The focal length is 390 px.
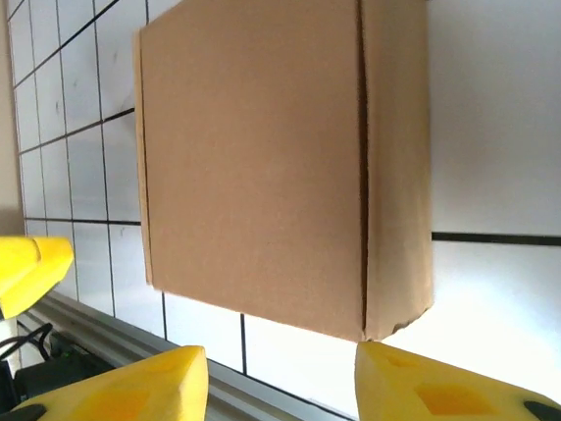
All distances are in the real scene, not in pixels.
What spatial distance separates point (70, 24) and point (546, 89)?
18.12 inches

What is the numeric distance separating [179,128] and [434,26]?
0.416ft

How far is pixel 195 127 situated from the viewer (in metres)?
0.193

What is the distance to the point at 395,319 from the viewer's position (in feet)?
0.457

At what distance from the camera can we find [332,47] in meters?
0.138

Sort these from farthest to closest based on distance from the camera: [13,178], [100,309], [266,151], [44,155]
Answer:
1. [13,178]
2. [44,155]
3. [100,309]
4. [266,151]

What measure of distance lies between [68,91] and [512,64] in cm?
44.6

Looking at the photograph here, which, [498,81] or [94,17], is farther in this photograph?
[94,17]

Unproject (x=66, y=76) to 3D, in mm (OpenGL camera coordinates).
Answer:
(-245, 154, -438)

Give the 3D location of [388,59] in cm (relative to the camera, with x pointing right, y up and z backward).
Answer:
(3.8, 5.2, -13.6)

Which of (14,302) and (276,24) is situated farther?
(14,302)

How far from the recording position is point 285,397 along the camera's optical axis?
230 millimetres

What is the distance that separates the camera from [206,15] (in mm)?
184

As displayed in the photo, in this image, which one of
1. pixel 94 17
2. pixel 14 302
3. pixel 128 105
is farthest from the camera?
pixel 94 17

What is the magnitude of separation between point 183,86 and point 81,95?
10.83 inches

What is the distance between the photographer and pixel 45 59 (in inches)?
18.98

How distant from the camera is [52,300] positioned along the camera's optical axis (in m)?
0.518

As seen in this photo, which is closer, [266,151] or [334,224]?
[334,224]

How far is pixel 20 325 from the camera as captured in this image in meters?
0.652

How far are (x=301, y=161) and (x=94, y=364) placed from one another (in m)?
0.391

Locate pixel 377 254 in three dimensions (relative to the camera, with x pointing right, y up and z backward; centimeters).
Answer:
(3.3, -1.5, -13.1)

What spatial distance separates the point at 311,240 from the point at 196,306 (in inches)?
6.76

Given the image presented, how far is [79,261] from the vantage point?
444 mm
